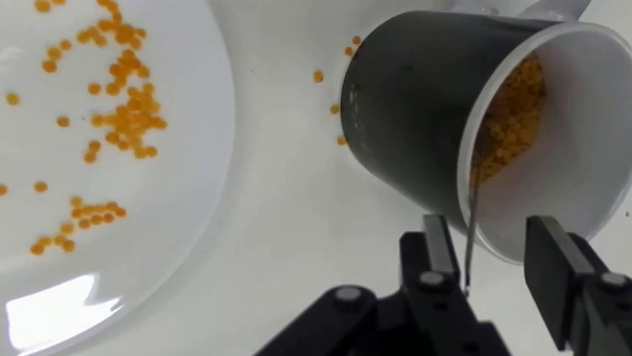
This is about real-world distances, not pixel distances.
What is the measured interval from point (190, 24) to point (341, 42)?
68 mm

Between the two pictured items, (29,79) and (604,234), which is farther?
(604,234)

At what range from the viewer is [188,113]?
228 millimetres

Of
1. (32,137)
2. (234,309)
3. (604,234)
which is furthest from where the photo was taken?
(604,234)

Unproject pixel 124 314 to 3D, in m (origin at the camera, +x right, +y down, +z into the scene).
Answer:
(-0.082, 0.059, 0.252)

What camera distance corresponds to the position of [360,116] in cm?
23.9

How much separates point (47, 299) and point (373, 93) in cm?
15.1

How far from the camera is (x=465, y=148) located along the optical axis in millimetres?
173

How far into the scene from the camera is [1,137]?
210 millimetres

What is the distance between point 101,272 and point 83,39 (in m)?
0.091

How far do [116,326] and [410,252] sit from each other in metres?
0.164

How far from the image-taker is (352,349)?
4.30 inches

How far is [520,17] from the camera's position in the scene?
19.8cm

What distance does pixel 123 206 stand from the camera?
0.234 metres

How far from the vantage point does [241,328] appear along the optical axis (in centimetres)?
27.7

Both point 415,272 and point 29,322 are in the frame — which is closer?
point 415,272

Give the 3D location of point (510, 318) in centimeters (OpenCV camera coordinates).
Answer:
(12.8, 9.3, 35.5)
